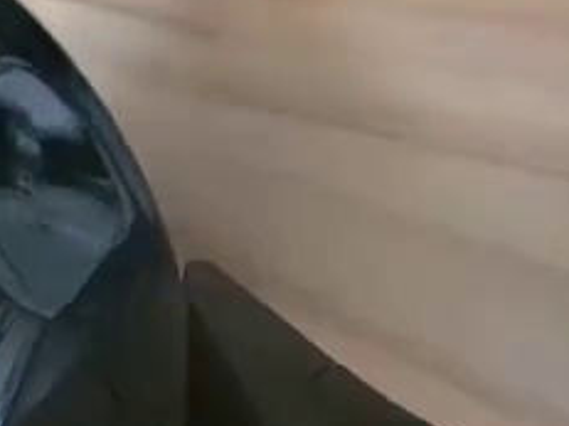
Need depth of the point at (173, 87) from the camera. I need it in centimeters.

About 15.5 centimetres

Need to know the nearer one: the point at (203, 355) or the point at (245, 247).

The point at (203, 355)

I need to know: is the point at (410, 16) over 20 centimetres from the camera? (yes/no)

No

